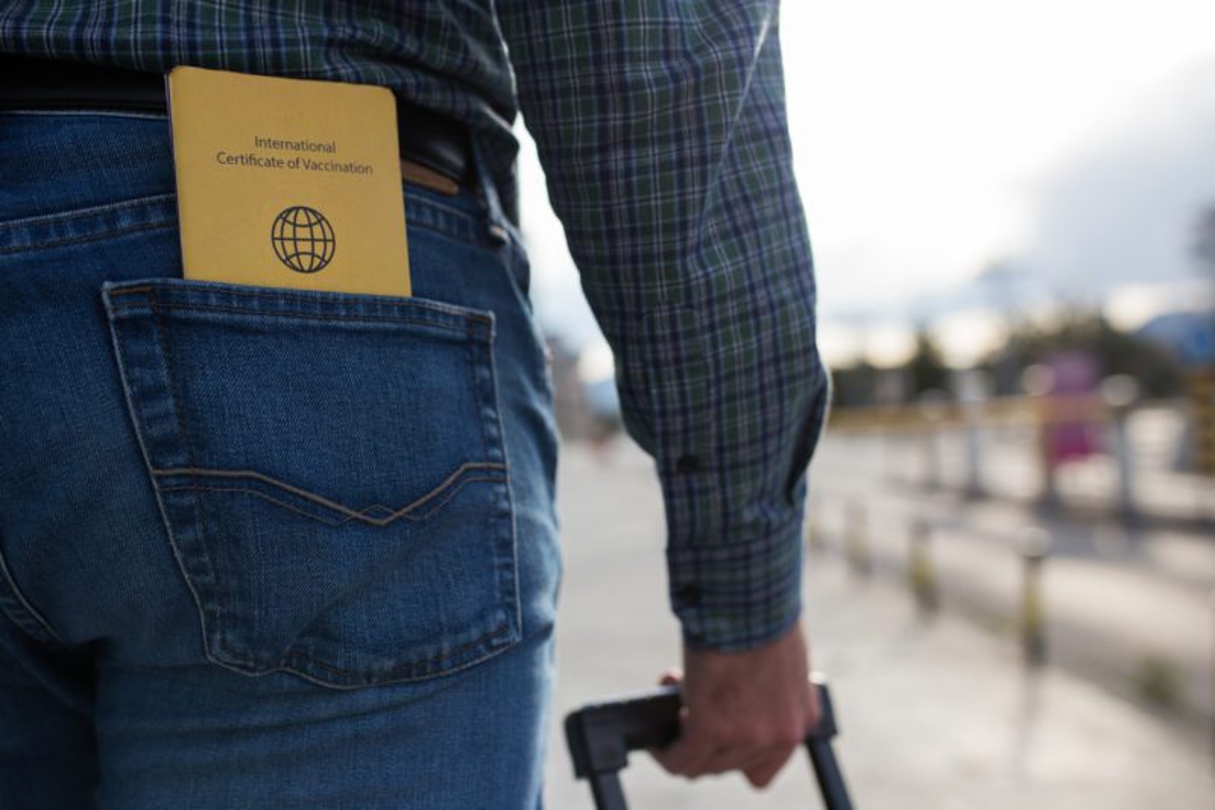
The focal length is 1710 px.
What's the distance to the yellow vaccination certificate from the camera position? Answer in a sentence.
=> The scene depth at the yellow vaccination certificate is 27.3 inches.
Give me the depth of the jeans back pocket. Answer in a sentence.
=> In this image, the depth of the jeans back pocket is roughly 26.3 inches.
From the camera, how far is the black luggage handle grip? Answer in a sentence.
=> The scene depth at the black luggage handle grip is 33.6 inches.
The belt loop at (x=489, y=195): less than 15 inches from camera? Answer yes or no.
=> No
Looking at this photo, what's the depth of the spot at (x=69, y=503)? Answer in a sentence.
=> The z-distance from the camera to the spot at (x=69, y=503) is 25.5 inches.
